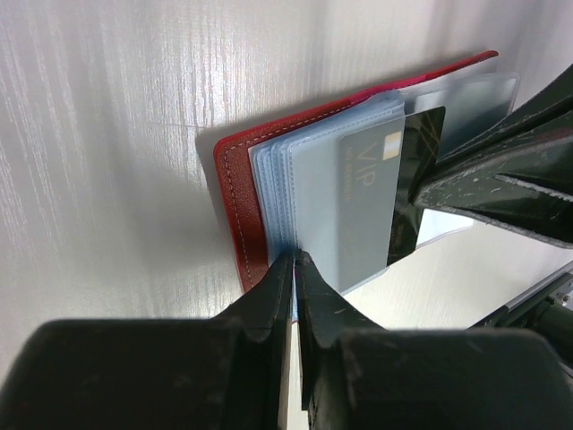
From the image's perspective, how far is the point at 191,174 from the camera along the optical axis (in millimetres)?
116

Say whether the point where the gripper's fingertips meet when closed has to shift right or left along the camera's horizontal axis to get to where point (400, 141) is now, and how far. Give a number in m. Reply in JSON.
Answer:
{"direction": "right", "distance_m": 0.044}

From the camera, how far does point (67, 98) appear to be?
0.089 m

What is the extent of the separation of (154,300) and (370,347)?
113 mm

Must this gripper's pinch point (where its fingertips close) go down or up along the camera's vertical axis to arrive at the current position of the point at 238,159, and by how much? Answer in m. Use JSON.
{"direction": "up", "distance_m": 0.038}

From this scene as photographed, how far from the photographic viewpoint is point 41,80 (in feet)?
0.279

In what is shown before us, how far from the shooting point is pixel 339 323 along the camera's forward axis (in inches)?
2.95

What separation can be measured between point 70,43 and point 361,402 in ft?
0.331

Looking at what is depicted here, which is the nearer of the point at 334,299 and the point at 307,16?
the point at 334,299

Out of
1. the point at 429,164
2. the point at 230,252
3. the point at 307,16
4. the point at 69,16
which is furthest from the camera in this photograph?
the point at 429,164

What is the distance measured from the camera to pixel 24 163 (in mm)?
90

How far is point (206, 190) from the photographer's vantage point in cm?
12.2

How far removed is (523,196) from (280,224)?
0.116m

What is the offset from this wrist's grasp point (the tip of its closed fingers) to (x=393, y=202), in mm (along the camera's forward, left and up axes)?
(13, -47, 25)

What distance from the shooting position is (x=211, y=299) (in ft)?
0.469

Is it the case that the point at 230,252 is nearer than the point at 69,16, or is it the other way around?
the point at 69,16

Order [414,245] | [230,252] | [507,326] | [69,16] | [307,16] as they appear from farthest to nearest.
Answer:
[507,326]
[414,245]
[230,252]
[307,16]
[69,16]

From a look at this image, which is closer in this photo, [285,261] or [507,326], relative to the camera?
[285,261]

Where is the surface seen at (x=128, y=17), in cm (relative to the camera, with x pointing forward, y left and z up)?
(9.0, 4.2, 5.1)

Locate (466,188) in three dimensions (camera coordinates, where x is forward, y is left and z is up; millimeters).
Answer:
(160, -81, 12)

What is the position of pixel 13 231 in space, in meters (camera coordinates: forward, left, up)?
(0.094, 0.075, -0.004)

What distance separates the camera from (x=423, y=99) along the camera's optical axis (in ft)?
0.489

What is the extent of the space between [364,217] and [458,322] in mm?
226

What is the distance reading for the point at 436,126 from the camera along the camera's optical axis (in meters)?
0.151

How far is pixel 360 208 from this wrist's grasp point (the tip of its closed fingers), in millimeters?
37

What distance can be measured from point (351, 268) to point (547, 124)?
0.104m

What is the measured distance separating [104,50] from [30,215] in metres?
0.049
